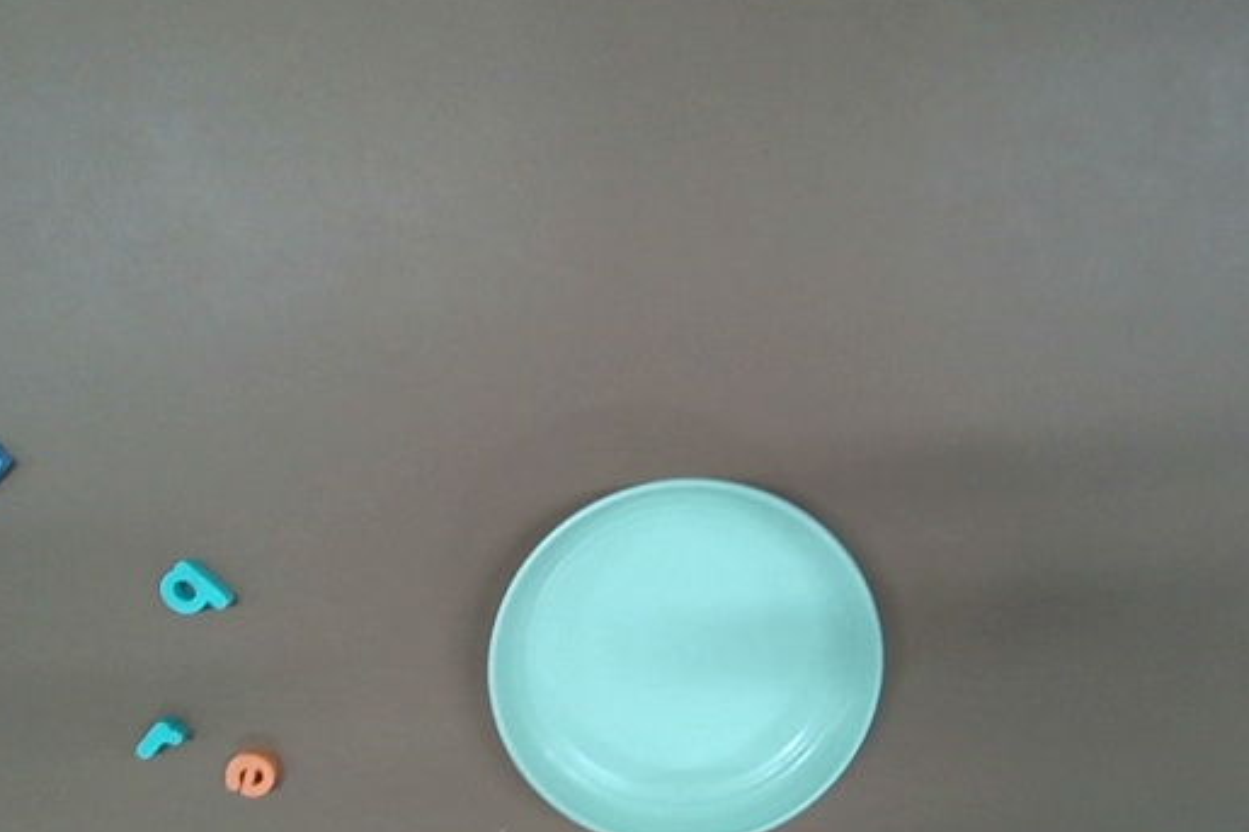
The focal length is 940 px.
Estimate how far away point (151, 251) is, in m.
0.442
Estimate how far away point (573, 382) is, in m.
0.460
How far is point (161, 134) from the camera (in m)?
0.430
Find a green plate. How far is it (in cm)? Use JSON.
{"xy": [685, 660], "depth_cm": 49.2}
